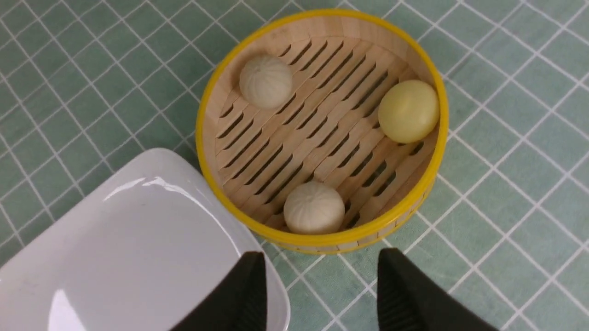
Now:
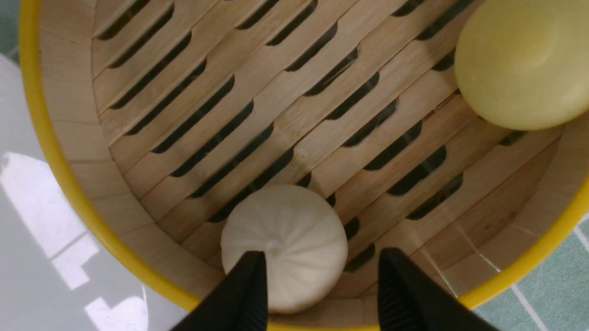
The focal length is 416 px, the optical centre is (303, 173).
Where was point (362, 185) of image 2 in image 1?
[349, 183]
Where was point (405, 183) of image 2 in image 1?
[369, 180]
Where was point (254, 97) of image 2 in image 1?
[292, 152]
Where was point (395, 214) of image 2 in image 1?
[367, 195]
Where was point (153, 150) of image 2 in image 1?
[245, 183]
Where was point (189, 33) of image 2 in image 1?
[261, 129]
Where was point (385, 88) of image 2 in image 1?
[352, 139]
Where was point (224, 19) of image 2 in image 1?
[276, 122]
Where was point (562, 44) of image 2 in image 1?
[412, 102]
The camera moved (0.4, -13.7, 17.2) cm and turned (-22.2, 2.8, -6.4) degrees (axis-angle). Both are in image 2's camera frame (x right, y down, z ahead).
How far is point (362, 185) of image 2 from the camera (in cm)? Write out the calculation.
In image 1: (349, 183)
Lens distortion: small
With the camera's turn undone = (349, 183) rotated by (22.2, -2.8, 6.4) degrees = (339, 20)
Shift in y = 20 - 185 = -165 px
Pixels from centre = 20 - 173 = -153 px
Depth = (focal length * move down - pixels from centre * move ahead) / shift = (416 * (-13.7) - (-153) * 17.2) / (-165) = (-5699.2 - (-2631.6)) / (-165) = -3067.6 / (-165) = 18.6 cm
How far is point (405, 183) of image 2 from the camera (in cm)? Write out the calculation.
In image 1: (369, 180)
Lens distortion: small
With the camera's turn undone = (369, 180) rotated by (22.2, -2.8, 6.4) degrees = (360, 19)
Shift in y = 19 - 183 = -164 px
Pixels from centre = 19 - 173 = -154 px
Depth = (focal length * move down - pixels from centre * move ahead) / shift = (416 * (-13.7) - (-154) * 17.2) / (-164) = (-5699.2 - (-2648.8)) / (-164) = -3050.4 / (-164) = 18.6 cm
